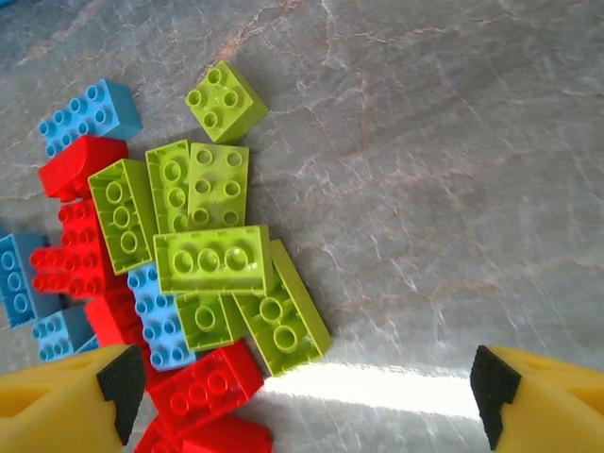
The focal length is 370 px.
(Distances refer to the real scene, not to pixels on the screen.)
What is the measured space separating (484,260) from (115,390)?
0.159m

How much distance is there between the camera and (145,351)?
227 mm

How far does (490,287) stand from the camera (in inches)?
6.84

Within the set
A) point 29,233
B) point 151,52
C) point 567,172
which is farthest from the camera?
point 29,233

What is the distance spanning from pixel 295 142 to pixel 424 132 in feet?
0.223

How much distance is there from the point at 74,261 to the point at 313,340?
0.167m

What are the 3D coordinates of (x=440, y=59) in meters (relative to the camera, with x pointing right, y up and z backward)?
(0.065, 0.079, -0.176)

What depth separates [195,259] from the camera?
0.627 feet

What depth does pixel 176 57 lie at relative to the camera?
0.229 metres

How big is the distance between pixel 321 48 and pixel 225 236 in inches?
4.40

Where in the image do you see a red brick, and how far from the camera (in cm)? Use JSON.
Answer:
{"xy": [222, 439], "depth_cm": 20.7}

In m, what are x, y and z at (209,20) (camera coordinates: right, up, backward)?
(-0.057, 0.122, -0.219)

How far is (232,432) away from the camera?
213 mm

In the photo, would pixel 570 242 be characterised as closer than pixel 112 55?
Yes

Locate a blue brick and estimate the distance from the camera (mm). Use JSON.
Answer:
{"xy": [14, 274], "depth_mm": 261}

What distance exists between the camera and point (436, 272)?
0.597ft

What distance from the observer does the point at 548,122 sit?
162 millimetres

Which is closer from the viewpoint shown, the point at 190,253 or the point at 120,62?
the point at 190,253

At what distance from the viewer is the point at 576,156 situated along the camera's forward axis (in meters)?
0.159
